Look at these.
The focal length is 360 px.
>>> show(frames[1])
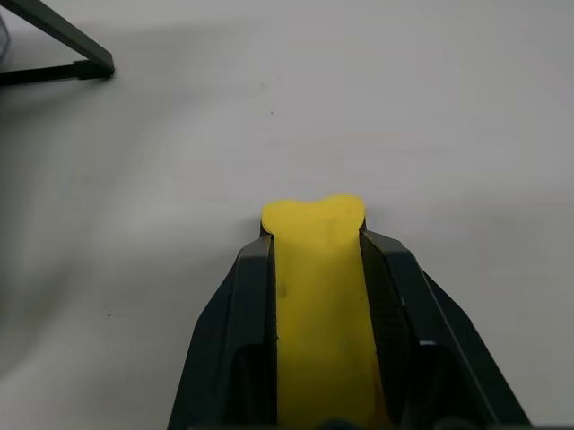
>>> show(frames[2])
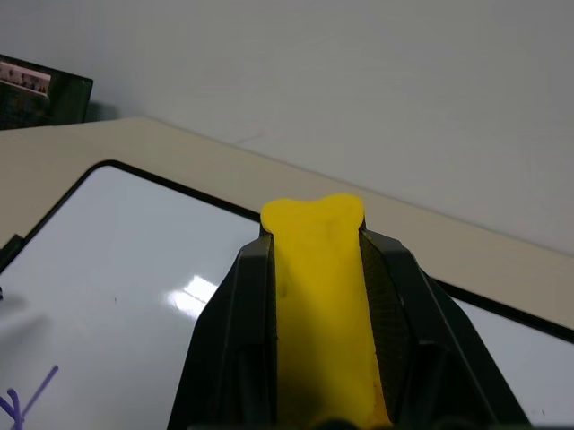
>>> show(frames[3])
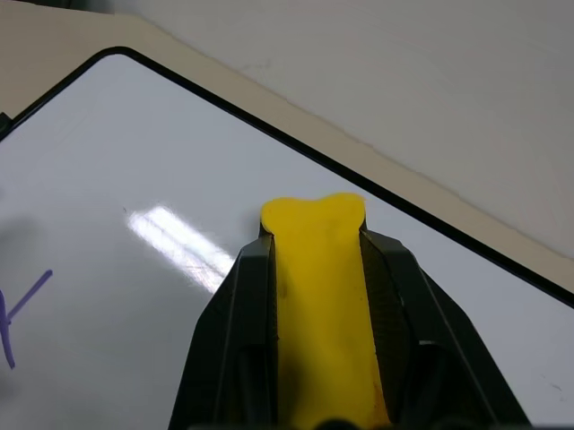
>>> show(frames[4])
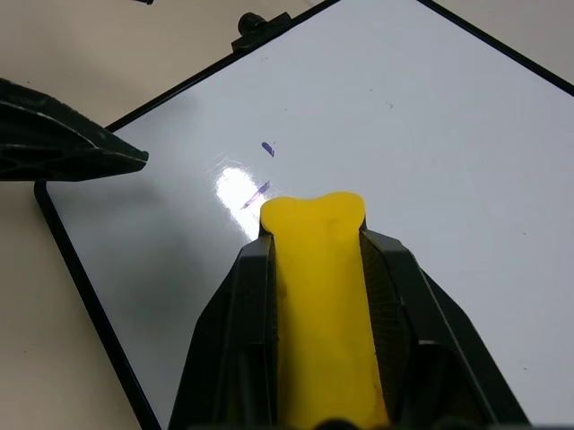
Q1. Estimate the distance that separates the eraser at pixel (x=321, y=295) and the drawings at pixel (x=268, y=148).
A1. 7.9 cm.

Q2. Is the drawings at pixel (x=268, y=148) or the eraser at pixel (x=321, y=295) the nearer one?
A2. The eraser.

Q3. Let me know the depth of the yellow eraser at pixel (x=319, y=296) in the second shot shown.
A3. 9.4 cm.

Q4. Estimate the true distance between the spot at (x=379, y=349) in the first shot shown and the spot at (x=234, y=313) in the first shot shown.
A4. 3.4 cm.

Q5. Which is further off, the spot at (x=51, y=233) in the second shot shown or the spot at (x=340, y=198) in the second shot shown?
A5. The spot at (x=51, y=233) in the second shot shown.

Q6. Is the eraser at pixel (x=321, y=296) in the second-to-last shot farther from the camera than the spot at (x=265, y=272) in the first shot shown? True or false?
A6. True.

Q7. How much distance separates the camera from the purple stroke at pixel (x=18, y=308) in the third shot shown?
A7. 11.7 cm.

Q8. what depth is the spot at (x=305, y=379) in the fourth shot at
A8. 8.4 cm.

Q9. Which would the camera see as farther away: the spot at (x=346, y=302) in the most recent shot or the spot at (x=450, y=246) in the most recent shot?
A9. The spot at (x=450, y=246) in the most recent shot.

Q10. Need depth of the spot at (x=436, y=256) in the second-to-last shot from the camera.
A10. 12.1 cm.

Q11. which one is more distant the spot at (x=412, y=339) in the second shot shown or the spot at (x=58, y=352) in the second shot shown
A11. The spot at (x=58, y=352) in the second shot shown.

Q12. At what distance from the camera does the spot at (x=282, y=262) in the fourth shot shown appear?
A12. 9.8 cm.

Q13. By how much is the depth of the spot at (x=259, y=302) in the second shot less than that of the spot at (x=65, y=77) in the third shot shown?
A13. 8.7 cm.

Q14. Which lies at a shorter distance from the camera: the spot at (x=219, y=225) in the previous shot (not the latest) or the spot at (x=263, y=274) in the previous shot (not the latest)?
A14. The spot at (x=263, y=274) in the previous shot (not the latest).

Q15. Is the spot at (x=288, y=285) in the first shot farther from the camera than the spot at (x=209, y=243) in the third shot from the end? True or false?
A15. False.

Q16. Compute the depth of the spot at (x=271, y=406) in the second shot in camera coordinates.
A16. 6.7 cm.

